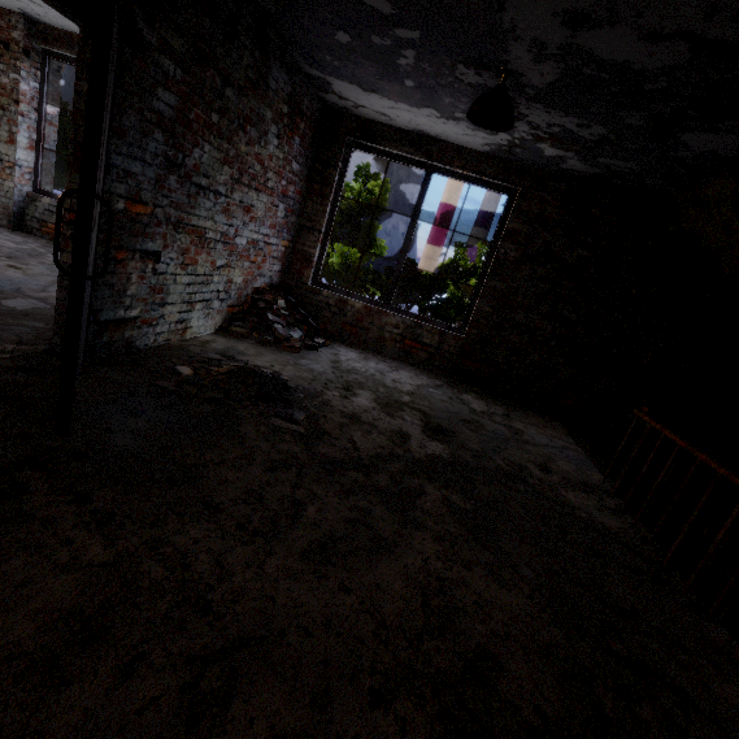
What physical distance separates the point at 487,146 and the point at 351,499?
513cm

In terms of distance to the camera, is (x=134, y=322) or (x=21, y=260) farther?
(x=21, y=260)

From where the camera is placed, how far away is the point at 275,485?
2455mm

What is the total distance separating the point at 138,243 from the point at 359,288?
21491mm

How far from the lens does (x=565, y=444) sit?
508cm

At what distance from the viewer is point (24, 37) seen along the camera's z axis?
6.51m

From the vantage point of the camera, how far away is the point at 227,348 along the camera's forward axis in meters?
4.65

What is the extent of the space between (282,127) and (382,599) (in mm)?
5215

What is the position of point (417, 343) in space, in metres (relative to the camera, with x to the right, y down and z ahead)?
(0.76, -0.40, 6.59)

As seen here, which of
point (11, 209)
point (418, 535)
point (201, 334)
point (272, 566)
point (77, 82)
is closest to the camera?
point (272, 566)

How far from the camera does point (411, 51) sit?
3838 millimetres

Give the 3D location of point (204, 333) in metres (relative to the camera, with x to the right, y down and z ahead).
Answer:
(-1.93, -0.41, 4.88)

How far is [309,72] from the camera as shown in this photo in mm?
5076

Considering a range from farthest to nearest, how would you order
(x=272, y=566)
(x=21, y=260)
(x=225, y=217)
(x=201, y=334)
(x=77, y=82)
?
(x=21, y=260) → (x=201, y=334) → (x=225, y=217) → (x=77, y=82) → (x=272, y=566)

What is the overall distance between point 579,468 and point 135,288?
4660 mm

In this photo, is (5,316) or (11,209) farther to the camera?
(11,209)

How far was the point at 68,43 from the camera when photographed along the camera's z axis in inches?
260

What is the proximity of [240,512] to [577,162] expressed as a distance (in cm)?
550

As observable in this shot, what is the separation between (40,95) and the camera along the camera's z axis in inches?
274

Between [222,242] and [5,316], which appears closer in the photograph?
[5,316]

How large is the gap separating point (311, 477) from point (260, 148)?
390 cm

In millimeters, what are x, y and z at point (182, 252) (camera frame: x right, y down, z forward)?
(-1783, -1105, 4005)

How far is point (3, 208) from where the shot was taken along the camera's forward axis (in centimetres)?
715
